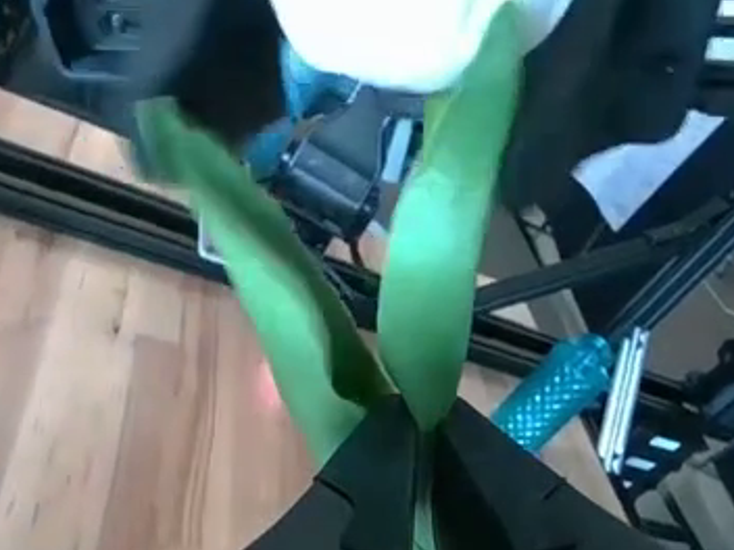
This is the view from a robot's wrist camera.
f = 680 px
Operator: In this image, is the spot at 561,96 over 20 cm away from the camera? Write 1 for yes and 0 for no.
Robot: 0
Operator: What is the true 3D distance from the spot at 543,517 to the spot at 134,228 (centimeters)? Roughly is fine. Leave out the unit.
Robot: 56
Operator: Camera-to-spot at 134,228 range (centimeters)? Roughly is fine. Leave out the unit.
Robot: 57
